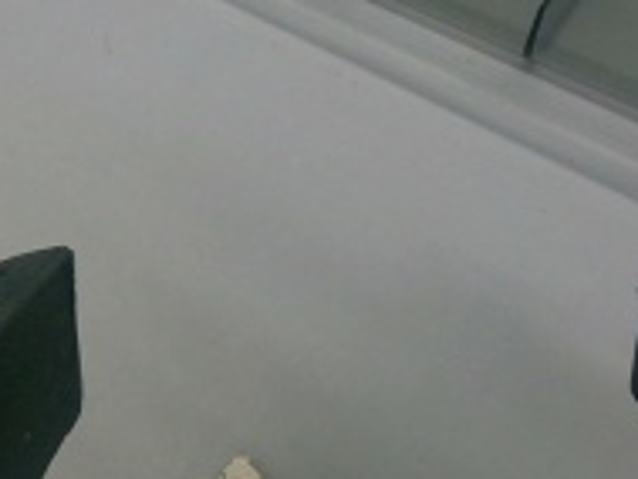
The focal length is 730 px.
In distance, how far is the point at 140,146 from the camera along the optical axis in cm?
19.1

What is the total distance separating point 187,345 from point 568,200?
0.100 m

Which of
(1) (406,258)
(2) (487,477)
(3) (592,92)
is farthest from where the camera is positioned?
(3) (592,92)

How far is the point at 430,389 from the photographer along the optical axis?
0.159 metres

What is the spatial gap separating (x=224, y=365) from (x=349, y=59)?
0.319 ft

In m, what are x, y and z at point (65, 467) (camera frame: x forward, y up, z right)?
(0.148, -0.047, -0.052)

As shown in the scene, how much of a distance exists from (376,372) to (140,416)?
52 mm

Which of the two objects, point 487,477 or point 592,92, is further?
point 592,92

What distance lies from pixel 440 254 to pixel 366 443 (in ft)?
0.162

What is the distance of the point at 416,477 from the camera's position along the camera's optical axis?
0.149 m

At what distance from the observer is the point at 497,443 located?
153 millimetres

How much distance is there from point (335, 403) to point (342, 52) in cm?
10.3

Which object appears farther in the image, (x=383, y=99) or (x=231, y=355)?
(x=383, y=99)

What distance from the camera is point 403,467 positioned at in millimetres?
150

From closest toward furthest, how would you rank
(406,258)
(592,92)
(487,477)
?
(487,477), (406,258), (592,92)

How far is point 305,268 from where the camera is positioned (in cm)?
17.3

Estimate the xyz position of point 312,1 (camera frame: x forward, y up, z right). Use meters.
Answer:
(0.220, 0.071, -0.002)

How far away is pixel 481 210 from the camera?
0.600 ft

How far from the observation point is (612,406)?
0.157 m

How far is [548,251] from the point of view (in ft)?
0.581

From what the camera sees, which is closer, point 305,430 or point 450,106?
point 305,430

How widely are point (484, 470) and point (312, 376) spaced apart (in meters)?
0.040

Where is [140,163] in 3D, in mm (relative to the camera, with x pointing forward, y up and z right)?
(189, 20, -47)
